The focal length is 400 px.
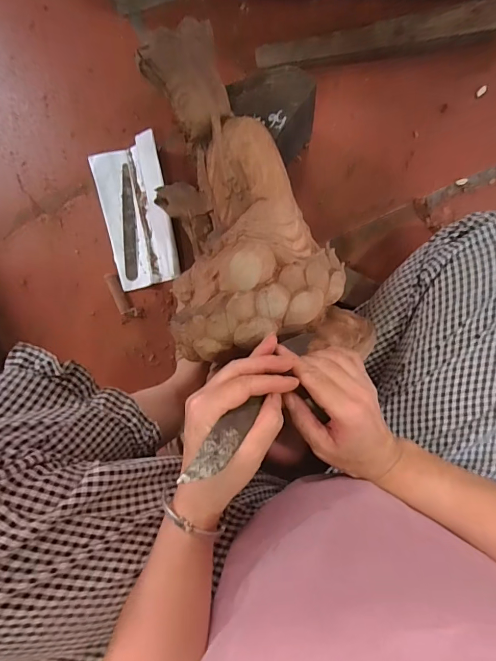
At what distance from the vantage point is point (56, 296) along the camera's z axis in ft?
2.139

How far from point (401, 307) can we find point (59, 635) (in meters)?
0.444

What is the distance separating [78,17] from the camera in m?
0.611

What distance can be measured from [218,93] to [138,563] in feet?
1.486

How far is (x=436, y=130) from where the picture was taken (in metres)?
0.567

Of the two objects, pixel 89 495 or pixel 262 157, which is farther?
pixel 262 157

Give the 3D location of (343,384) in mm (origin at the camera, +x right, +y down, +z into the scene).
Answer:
(83, 47, 353)

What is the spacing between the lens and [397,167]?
579 mm

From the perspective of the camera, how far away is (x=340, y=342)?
41.6 centimetres

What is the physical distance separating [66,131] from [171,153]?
174mm

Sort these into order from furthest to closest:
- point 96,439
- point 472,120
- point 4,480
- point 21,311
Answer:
1. point 21,311
2. point 472,120
3. point 96,439
4. point 4,480

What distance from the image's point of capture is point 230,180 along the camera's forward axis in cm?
43.3

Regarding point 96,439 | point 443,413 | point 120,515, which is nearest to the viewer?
point 120,515

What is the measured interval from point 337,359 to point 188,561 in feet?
0.672

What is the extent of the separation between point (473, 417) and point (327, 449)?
0.550ft

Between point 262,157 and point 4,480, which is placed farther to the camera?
point 262,157

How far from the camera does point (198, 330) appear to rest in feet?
1.320

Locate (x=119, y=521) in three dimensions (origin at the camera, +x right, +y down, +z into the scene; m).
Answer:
(-0.102, 0.152, 0.319)

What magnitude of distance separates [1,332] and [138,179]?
0.336 meters

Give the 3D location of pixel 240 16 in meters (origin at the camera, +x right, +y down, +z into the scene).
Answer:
(-0.012, -0.462, 0.591)

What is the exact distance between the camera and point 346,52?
54.8cm

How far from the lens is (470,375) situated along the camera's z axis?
412mm

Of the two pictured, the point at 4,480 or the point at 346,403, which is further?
the point at 346,403
